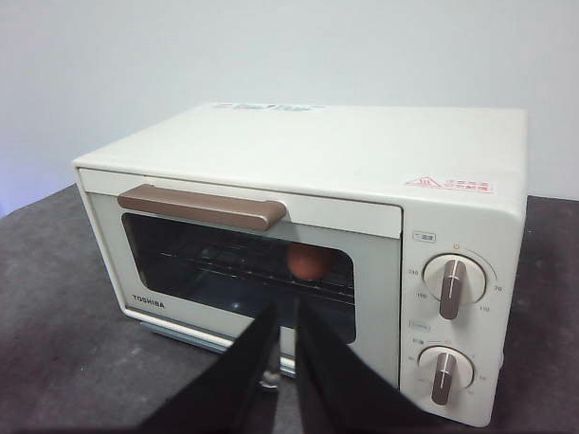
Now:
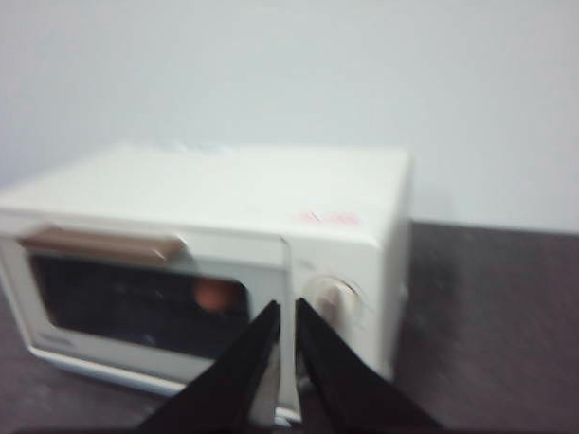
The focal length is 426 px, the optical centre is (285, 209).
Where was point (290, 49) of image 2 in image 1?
[377, 6]
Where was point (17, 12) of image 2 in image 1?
out of view
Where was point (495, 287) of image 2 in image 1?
out of view
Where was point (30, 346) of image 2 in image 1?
[123, 307]
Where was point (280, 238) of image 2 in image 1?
[396, 204]
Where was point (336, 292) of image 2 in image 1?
[460, 266]
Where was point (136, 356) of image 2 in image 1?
[226, 322]
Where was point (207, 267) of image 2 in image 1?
[307, 234]
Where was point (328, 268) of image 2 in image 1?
[451, 239]
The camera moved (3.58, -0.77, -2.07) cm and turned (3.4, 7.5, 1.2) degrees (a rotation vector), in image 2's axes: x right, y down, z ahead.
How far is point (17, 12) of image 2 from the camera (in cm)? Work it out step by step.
Match in image 1: out of view, so can't triangulate
Depth by eye ≈ 76.8 cm
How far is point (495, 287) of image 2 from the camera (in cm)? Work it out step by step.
Match in image 1: out of view, so can't triangulate
Depth by eye ≈ 55.8 cm
